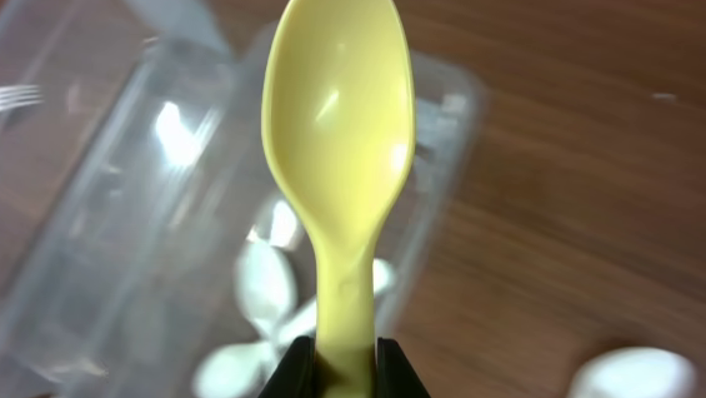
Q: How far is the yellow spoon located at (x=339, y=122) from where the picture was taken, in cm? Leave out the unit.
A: 8.9
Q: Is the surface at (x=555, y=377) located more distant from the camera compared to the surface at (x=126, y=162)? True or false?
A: False.
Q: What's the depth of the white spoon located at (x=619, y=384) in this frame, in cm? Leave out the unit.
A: 24.8
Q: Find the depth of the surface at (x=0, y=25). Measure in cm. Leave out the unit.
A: 40.5
